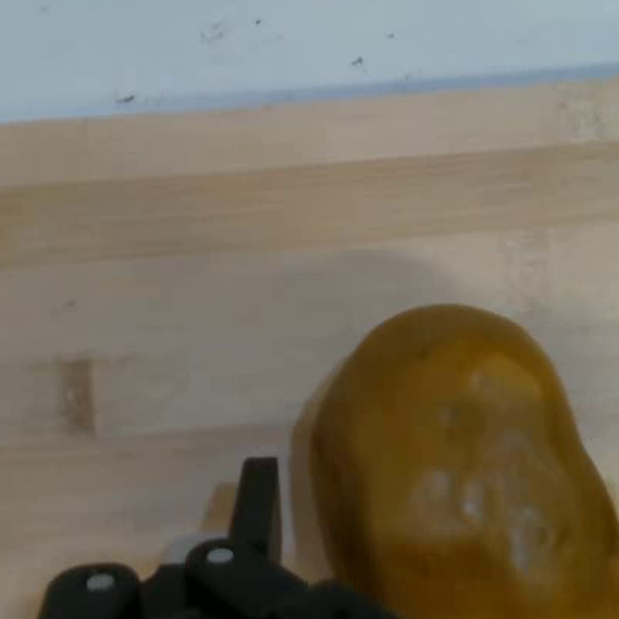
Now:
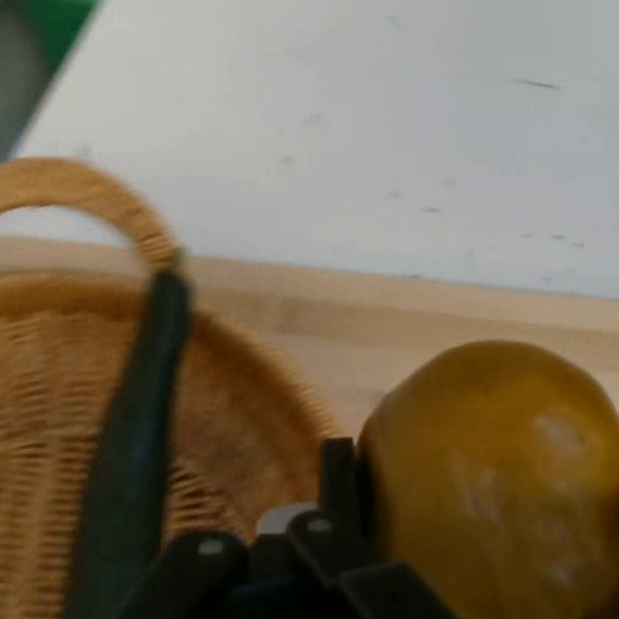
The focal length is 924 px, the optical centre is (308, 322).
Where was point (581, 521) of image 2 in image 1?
moved
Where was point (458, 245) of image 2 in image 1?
[194, 25]
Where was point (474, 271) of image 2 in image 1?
[228, 71]
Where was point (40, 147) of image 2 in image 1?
out of view
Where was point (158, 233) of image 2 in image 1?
out of view
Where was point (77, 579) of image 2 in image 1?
out of view
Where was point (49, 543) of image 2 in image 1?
out of view
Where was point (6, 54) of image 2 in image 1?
out of view
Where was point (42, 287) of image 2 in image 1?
out of view
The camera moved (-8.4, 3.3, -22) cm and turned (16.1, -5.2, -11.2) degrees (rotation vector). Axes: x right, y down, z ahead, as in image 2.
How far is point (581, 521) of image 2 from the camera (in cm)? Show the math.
Match in image 1: it moved, so can't triangulate
Estimated depth ≈ 15.3 cm
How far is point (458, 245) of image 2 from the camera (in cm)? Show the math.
Match in image 1: (194, 25)
Lens distortion: small
With the camera's turn undone = (194, 25) rotated by (-16.1, 5.2, 11.2) degrees = (314, 286)
Parallax in x = 314 − 458 = -144 px
Pixels from centre = 314 − 308 = 6 px
Depth = (focal length × move right − pixels from centre × move ahead) / parallax = (924 × (-8.4) − 6 × (-22)) / (-144) = (-7761.6 − (-132)) / (-144) = -7629.6 / (-144) = 53.0 cm
